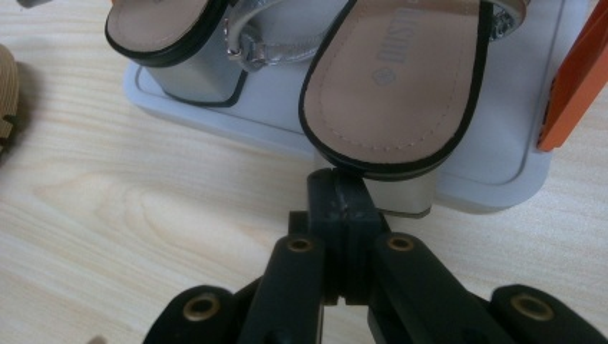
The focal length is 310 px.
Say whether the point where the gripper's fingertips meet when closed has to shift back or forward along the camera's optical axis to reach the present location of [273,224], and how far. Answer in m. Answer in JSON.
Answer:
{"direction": "forward", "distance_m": 0.052}

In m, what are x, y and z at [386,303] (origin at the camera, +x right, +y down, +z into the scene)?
(0.018, 0.028, 0.066)

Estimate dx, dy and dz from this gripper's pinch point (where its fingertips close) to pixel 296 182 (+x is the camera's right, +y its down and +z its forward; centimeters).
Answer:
(-1.3, -0.1, 5.5)

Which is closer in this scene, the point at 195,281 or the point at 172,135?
the point at 195,281

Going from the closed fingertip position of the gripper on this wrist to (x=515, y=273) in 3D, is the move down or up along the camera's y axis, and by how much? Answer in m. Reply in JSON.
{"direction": "down", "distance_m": 0.037}

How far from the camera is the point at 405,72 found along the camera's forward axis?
80 millimetres

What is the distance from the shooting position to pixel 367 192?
0.082 meters

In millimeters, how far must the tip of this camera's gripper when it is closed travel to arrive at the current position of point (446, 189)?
60

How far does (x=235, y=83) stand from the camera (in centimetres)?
17.0

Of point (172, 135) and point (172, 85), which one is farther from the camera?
point (172, 135)

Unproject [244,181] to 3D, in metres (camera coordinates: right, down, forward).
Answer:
(-0.033, 0.005, 0.174)

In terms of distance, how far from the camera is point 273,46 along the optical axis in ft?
0.575

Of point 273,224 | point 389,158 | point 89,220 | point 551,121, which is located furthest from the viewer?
point 89,220

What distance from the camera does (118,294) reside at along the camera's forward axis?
0.175 m

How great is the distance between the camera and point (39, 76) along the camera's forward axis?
0.774 ft

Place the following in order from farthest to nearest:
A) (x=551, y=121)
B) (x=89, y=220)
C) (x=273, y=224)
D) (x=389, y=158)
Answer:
(x=89, y=220) > (x=273, y=224) > (x=551, y=121) > (x=389, y=158)

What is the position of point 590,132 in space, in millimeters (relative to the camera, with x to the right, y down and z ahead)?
(129, -18, 140)

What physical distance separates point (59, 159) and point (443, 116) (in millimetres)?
242

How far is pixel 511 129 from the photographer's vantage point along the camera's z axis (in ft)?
0.452

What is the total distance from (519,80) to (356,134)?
11.4cm

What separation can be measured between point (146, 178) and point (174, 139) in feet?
0.094

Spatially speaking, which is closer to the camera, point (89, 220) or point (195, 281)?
point (195, 281)

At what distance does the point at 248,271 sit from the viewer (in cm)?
16.1

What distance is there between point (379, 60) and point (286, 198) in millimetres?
98

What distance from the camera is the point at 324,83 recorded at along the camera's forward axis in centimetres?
8.3

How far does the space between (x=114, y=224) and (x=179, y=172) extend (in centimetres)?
5.2

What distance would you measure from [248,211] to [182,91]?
0.075 metres
